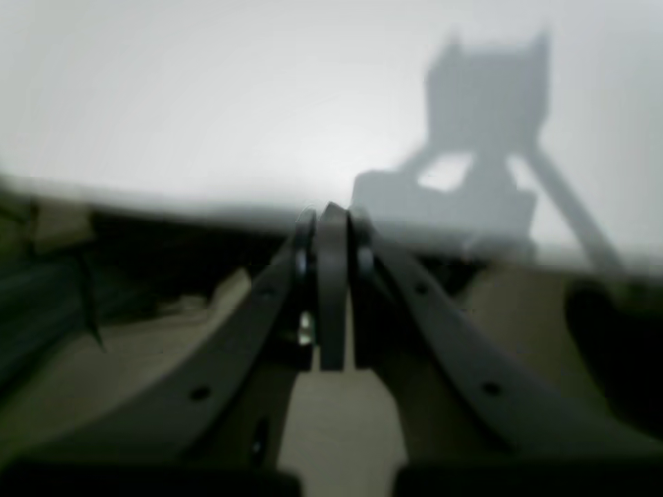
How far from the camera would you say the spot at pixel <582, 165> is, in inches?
Approximately 5.7 in.

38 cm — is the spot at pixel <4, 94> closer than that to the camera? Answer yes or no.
Yes.

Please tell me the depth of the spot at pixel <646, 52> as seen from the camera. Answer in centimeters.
Approximately 13.0 cm.

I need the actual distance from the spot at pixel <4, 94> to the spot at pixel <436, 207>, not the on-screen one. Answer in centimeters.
Approximately 21.5 cm.

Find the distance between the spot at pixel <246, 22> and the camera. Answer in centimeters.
Approximately 15.9 cm.

